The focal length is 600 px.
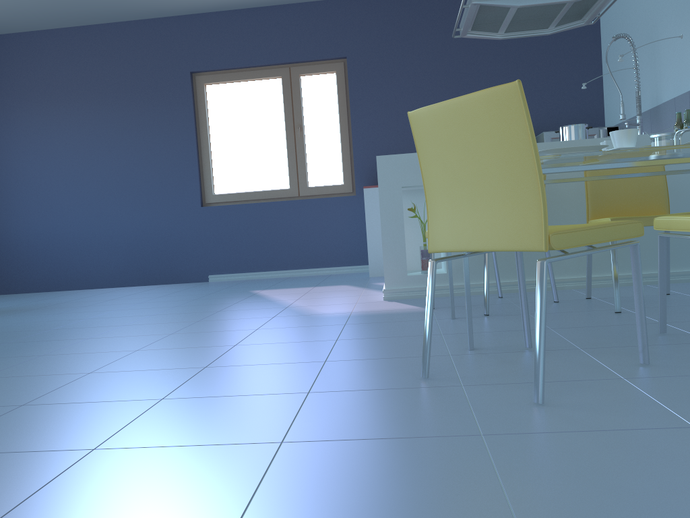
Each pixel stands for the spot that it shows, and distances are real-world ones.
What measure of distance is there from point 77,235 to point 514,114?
17.6 ft

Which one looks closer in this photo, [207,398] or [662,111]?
[207,398]

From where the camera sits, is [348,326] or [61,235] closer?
[348,326]

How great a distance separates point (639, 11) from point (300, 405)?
4355 mm

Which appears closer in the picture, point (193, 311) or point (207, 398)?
point (207, 398)

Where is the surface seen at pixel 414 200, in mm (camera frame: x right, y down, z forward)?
(426, -356, 3646)

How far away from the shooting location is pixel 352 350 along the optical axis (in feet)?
6.63

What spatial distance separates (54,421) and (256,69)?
4694mm

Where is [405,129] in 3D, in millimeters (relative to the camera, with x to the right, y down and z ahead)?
(555, -1181, 5440)

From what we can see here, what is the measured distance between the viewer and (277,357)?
78.6 inches

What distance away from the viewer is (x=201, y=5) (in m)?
5.37

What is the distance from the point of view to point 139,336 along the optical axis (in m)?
2.64

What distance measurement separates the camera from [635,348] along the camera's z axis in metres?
1.76

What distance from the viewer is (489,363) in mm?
1700

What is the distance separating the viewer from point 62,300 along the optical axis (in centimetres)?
478

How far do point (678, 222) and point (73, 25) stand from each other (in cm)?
566

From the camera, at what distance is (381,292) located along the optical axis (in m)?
3.74

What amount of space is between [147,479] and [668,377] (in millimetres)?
1197

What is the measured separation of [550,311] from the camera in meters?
2.53

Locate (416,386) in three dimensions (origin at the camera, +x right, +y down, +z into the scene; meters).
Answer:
(0.18, 0.32, 1.52)

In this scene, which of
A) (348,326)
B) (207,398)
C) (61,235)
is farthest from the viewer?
(61,235)

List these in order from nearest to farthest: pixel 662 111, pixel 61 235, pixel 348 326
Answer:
pixel 348 326 → pixel 662 111 → pixel 61 235

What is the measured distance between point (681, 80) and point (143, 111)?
4464 mm
